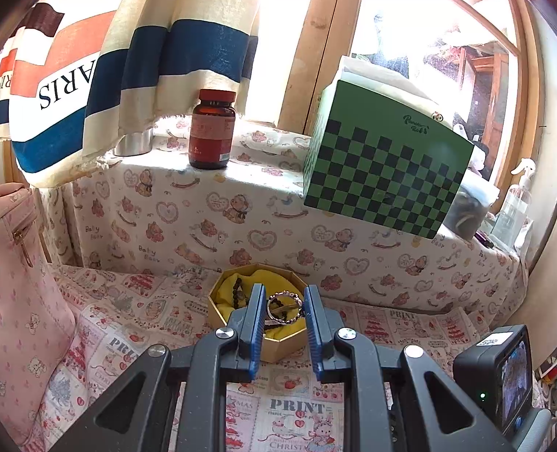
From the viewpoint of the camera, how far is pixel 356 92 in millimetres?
168

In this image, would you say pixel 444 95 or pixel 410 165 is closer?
pixel 410 165

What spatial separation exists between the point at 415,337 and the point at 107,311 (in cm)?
42.9

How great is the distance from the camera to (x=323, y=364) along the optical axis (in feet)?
0.226

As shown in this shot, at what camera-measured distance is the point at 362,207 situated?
226mm

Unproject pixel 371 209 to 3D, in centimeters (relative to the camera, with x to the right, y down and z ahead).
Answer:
(9.9, -1.8, 22.6)

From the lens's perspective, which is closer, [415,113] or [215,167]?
[415,113]

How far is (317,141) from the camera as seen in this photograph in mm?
228

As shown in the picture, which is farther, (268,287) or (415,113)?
(268,287)

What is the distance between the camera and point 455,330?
0.274m

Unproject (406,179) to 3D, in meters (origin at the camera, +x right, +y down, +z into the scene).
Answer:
(0.133, -0.049, 0.203)

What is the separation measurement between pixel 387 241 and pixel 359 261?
0.049m

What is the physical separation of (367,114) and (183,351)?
0.220 metres

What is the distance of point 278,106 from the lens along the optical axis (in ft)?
1.181

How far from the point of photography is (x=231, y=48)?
0.625 ft

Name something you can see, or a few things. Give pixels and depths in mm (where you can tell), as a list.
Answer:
- spray bottle [514,204]
- steel cup [134,142]: 275 mm
- beaded bangle [285,308]
- pink bag [16,281]
- striped towel [101,69]
- brown pill bottle [212,131]: 243 mm

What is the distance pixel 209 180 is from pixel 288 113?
20.0 centimetres

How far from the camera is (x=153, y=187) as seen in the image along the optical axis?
0.258 metres
